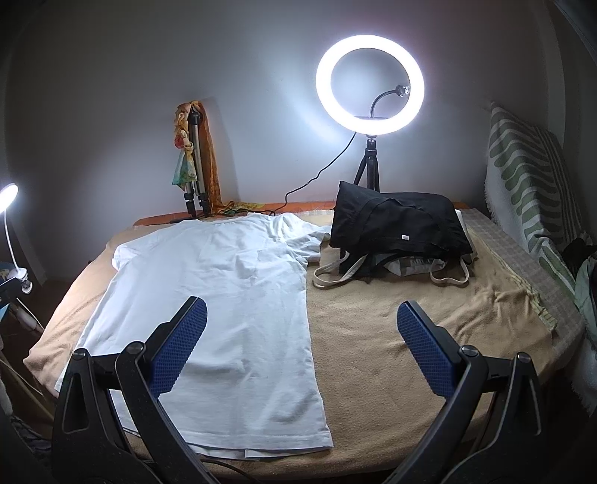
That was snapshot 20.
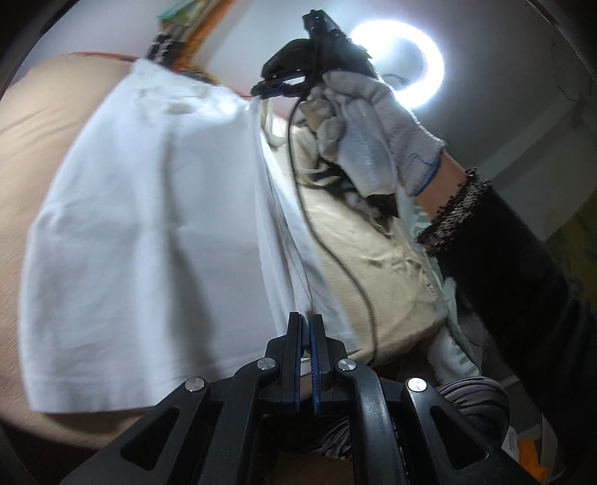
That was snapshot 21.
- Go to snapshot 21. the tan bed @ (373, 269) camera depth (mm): 360
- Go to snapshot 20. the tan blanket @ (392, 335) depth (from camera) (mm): 273
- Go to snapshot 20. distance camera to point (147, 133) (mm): 538
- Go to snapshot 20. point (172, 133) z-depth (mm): 549
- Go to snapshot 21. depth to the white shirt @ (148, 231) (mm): 136
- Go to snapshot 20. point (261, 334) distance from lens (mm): 274
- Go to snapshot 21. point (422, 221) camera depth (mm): 810
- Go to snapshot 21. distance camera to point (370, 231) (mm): 449
